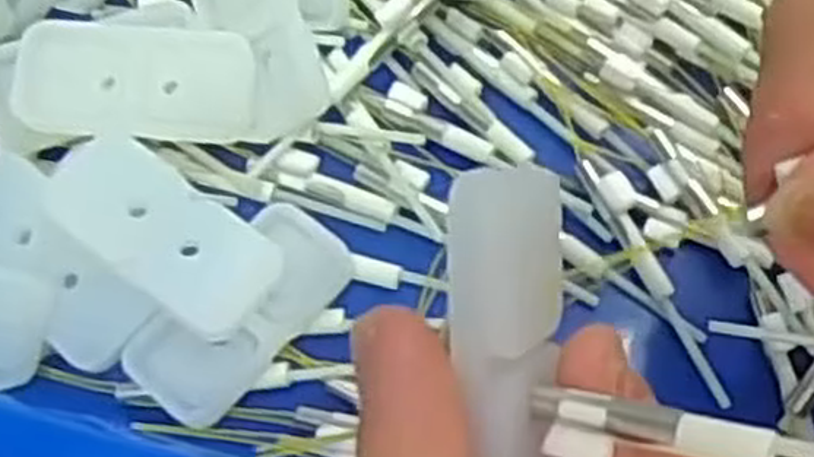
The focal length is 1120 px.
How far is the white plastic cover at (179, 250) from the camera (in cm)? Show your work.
Endpoints: (60, 161), (257, 307)
True size ≈ 4.9 cm
Apparent size = √((257 - 60)² + (307 - 161)²) = 245 px
Depth = focal length × true size / apparent size = 1120 × 4.9 / 245 = 22.4 cm
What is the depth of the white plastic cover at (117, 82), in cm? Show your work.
Endpoints: (13, 76), (255, 87)
True size ≈ 5.0 cm
Apparent size = √((255 - 13)² + (87 - 76)²) = 242 px
Depth = focal length × true size / apparent size = 1120 × 5.0 / 242 = 23.1 cm
